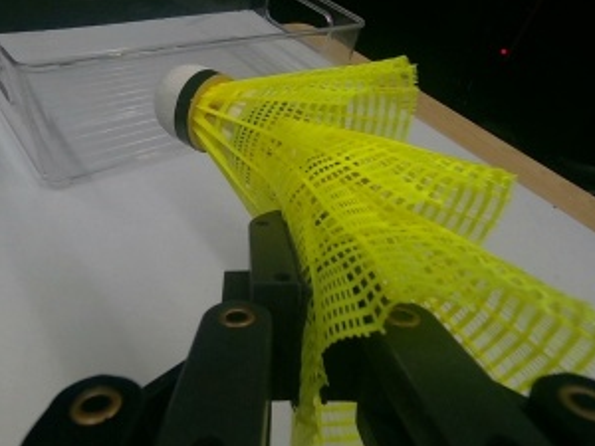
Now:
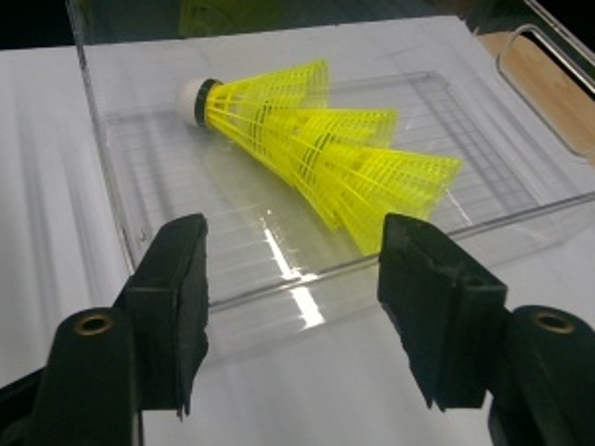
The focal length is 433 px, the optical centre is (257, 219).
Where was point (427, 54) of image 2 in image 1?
[231, 29]
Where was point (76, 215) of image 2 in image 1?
out of view
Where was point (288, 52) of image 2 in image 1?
[126, 33]
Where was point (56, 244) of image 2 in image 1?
out of view
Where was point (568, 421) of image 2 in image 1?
on the gripper
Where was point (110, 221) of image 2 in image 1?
out of view
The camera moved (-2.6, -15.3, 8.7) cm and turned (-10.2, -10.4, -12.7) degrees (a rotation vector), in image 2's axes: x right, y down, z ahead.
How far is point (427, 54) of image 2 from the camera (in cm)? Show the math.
In image 1: (231, 29)
Lens distortion: small
With the camera's turn undone = (231, 29) rotated by (10.2, 10.4, 12.7) degrees = (368, -67)
Shift in y = -67 - 54 = -121 px
Pixels from centre = -67 - 219 = -286 px
Depth = (focal length * move down - pixels from centre * move ahead) / shift = (433 * (-15.3) - (-286) * 8.7) / (-121) = (-6624.9 - (-2488.2)) / (-121) = -4136.7 / (-121) = 34.2 cm
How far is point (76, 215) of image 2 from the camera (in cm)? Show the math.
In image 1: out of view, so can't triangulate
Estimated depth: about 21.3 cm
